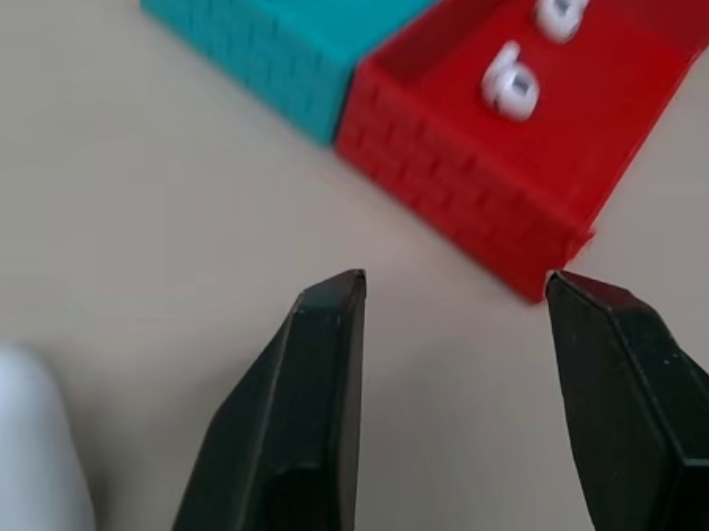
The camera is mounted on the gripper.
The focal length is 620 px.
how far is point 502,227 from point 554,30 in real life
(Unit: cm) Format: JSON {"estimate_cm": 10.9}
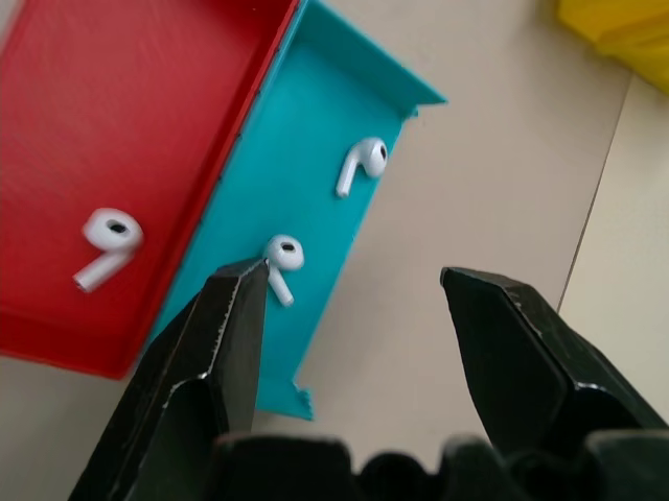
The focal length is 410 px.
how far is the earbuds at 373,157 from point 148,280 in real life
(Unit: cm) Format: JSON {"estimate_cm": 9.9}
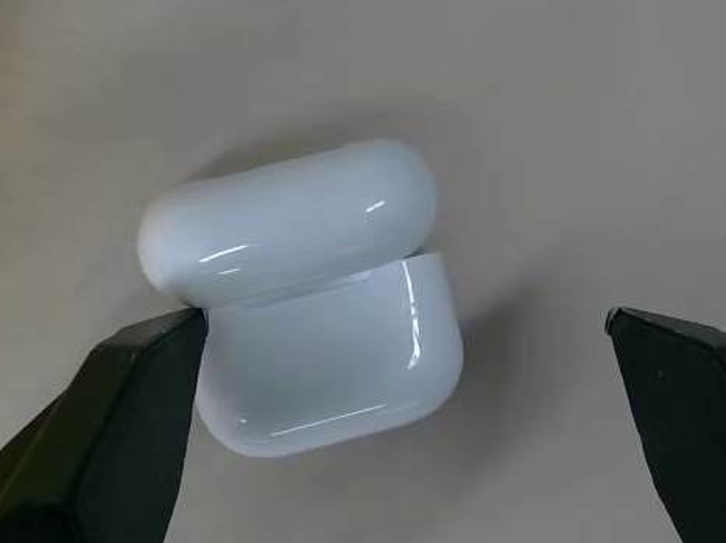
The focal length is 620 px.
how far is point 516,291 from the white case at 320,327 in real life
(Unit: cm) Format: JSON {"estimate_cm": 3.9}
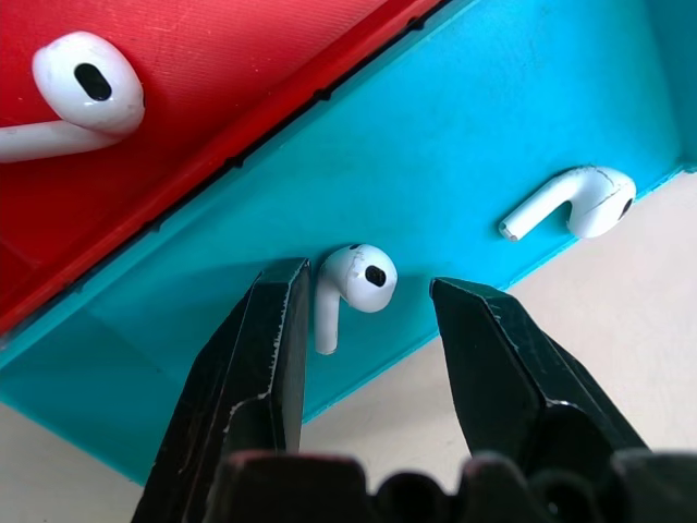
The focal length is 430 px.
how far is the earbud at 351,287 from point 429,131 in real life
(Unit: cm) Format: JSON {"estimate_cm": 3.7}
